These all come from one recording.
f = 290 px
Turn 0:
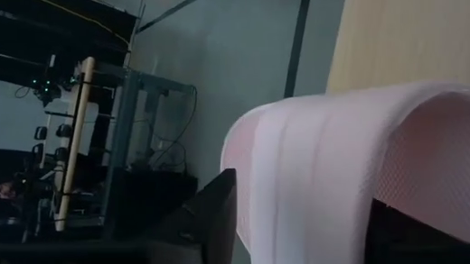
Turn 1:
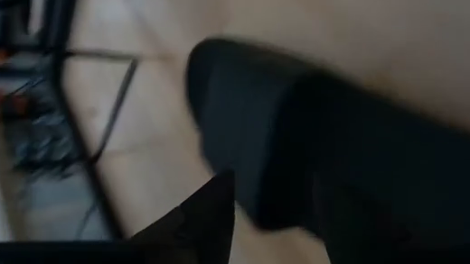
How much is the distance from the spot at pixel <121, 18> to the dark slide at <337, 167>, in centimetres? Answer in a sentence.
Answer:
My estimate is 31 cm.
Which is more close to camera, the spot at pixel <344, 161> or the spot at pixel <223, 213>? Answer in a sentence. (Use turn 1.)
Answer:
The nearer one is the spot at pixel <223, 213>.
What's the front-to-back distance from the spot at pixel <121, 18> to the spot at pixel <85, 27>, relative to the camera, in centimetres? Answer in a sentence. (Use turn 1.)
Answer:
Depth difference is 8 cm.
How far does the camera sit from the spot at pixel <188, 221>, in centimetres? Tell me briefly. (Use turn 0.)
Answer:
Estimated at 7 cm.
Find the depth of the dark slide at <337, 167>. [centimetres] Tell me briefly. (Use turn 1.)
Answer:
Close to 16 cm.
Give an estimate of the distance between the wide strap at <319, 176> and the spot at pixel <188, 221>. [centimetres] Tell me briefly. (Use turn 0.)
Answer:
Straight line: 4 cm.
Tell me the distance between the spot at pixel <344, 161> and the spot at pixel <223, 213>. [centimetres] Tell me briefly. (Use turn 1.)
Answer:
approx 10 cm
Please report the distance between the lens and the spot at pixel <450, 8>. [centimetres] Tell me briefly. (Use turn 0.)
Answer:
24 cm, roughly.
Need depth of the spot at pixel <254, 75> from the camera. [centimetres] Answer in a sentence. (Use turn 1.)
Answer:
I'd estimate 16 cm.
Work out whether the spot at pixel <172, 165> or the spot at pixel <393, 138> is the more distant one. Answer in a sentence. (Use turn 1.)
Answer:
The spot at pixel <172, 165> is deeper.
